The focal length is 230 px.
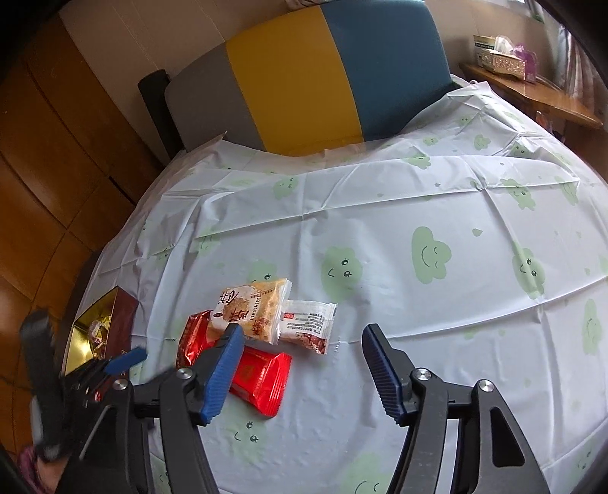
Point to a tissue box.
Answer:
(500, 57)

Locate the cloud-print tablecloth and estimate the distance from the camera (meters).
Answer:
(418, 197), 0.260 meters

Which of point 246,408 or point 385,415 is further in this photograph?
point 246,408

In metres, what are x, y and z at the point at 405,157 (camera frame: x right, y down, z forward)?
(0.247, -0.259, 0.479)

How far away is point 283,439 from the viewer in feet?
0.543

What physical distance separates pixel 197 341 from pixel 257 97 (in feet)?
2.706

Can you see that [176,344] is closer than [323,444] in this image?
No

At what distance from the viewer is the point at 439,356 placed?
0.164 m

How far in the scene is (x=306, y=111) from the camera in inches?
27.26

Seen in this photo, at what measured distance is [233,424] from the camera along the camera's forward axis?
18.5 cm

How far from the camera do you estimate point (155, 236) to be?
446 mm

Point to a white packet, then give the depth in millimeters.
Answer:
[307, 325], 207 millimeters

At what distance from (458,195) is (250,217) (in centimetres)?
29.6

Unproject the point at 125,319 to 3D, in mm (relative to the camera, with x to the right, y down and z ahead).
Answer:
(-293, 90, 299)

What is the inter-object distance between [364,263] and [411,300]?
0.209ft

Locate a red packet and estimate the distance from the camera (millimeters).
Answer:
[261, 380], 191 millimeters

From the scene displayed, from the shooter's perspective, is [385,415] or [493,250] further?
[493,250]

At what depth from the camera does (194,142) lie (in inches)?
33.24

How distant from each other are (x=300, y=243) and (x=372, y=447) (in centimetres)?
23.4

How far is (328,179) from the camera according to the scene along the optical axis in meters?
0.335

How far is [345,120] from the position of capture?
691mm
